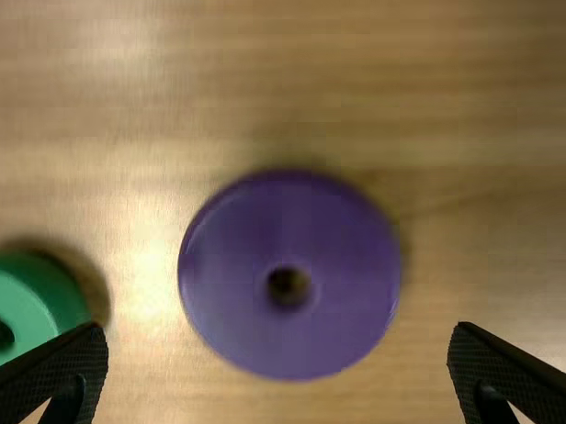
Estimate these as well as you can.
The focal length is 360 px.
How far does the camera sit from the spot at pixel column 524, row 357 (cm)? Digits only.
7.1
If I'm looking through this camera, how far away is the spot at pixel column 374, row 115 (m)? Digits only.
0.119
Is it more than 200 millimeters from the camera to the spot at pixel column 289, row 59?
No
